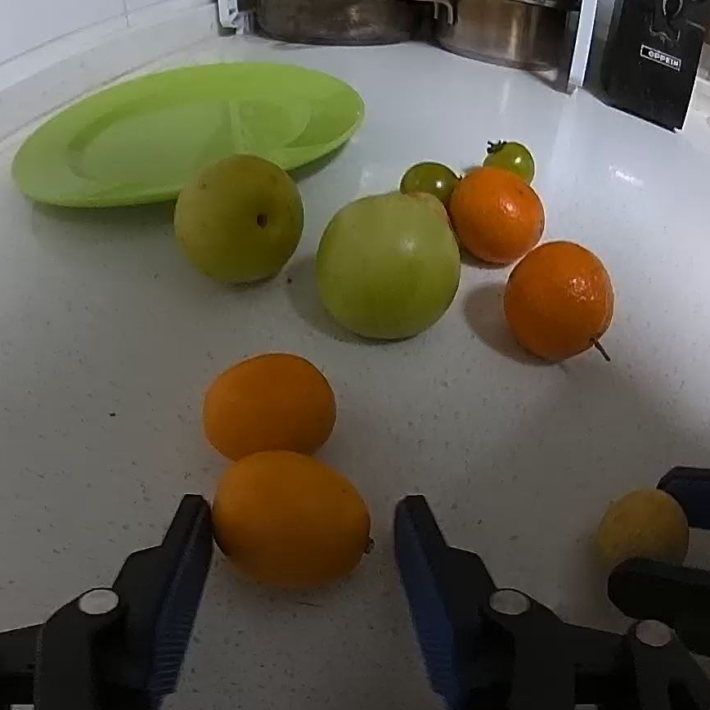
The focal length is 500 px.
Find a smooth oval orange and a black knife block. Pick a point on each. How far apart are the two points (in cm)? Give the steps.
Smooth oval orange: at (292, 523), depth ≈ 10.5 cm
Black knife block: at (651, 55), depth ≈ 31.1 cm
Difference across the image ≈ 46.7 cm
Depth difference = 31.1 - 10.5 = 20.6 cm
Distance = √(difference across the image² + depth difference²) = √(46.7² + 20.6²) = 51.0 cm
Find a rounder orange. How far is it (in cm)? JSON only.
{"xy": [560, 287], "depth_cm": 14.5}
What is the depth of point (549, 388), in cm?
16.1
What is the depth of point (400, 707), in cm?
10.2
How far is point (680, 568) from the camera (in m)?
0.086
